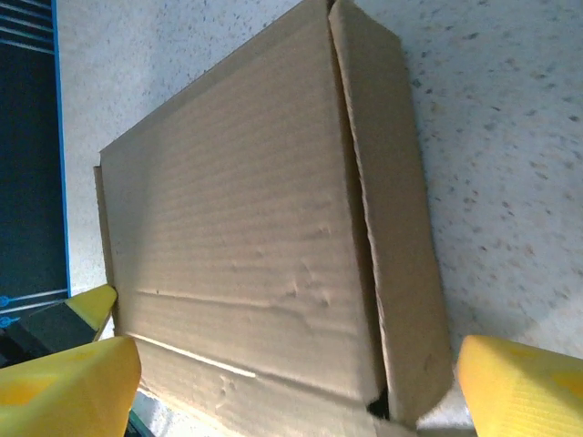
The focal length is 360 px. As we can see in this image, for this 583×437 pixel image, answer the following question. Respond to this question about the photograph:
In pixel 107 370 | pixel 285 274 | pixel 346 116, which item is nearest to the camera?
pixel 107 370

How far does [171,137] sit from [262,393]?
0.156m

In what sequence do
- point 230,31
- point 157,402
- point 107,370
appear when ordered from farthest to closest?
point 157,402, point 230,31, point 107,370

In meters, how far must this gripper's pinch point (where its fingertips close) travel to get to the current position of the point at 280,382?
0.077

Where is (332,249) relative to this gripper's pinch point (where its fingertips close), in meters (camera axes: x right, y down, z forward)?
(0.013, -0.024, 0.041)

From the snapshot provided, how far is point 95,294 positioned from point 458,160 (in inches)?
11.59

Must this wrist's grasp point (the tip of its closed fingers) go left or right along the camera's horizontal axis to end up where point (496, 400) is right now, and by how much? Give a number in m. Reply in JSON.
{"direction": "right", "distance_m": 0.043}

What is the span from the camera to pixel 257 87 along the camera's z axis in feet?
0.522

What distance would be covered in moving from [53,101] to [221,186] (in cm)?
62.2

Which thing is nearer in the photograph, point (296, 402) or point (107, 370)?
point (107, 370)

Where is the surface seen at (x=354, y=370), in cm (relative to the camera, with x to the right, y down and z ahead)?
(2.3, 5.4, 13.0)

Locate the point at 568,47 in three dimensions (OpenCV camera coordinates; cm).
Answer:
(9.9, -6.3, 12.7)

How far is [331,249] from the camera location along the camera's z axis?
0.134 metres

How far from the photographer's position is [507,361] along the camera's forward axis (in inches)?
2.89

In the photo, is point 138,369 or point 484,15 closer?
point 138,369

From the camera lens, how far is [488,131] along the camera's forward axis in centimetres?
14.7

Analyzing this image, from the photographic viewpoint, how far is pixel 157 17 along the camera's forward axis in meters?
0.334

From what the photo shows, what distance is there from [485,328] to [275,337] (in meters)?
0.091

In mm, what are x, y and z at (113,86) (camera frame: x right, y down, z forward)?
(-214, -161, 421)

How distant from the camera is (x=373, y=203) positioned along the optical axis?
129 mm

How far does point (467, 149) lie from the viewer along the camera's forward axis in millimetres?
153

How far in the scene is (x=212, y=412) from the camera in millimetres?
203

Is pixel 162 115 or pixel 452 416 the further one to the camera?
pixel 162 115

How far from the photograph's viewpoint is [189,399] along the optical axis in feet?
0.734

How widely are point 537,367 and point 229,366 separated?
0.152 metres

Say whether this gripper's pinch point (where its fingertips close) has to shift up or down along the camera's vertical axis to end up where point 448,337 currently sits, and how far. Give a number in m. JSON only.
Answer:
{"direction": "down", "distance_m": 0.018}

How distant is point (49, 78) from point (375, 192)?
0.712 metres
